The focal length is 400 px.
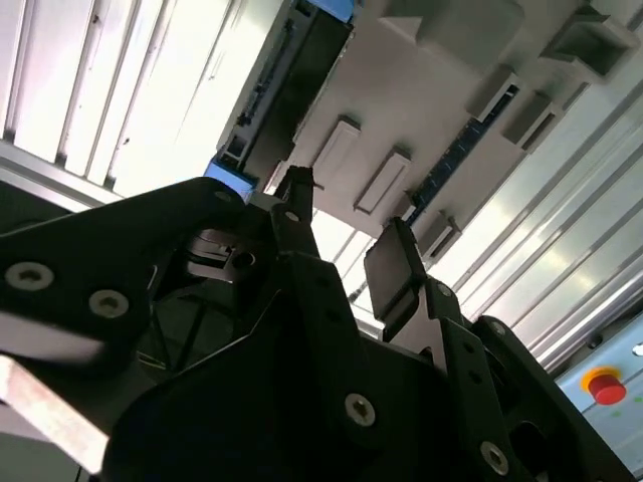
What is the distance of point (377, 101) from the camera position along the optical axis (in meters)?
0.287

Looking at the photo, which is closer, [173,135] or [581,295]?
[173,135]

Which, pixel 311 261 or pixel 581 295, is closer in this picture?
pixel 311 261

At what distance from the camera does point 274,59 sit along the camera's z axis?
0.140 meters

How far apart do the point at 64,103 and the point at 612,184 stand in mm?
439

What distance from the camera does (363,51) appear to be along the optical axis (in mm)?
270

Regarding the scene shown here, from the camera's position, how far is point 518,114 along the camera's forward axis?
291 mm

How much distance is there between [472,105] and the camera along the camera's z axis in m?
0.288

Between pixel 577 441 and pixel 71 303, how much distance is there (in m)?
0.101

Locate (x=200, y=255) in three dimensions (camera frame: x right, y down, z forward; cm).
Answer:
(-3.1, 0.4, 10.2)

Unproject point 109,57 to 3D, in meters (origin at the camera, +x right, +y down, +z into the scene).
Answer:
(-0.150, -0.129, 0.281)

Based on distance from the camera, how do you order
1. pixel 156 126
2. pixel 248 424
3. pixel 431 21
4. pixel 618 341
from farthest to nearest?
pixel 618 341, pixel 156 126, pixel 431 21, pixel 248 424

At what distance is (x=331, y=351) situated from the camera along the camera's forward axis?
7.1cm

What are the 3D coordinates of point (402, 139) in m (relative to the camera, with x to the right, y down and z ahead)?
(0.062, -0.076, 0.301)

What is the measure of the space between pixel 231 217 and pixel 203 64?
22.4 cm

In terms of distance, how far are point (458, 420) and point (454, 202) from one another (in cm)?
27.8

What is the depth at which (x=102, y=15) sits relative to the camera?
26.9cm

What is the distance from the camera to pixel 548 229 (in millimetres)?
349

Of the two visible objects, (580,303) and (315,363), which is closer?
(315,363)

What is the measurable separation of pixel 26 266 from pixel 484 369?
0.297ft

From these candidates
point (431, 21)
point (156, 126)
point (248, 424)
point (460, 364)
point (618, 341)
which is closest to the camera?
point (248, 424)

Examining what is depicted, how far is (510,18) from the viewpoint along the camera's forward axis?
261 mm

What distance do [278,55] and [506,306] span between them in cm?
34.7
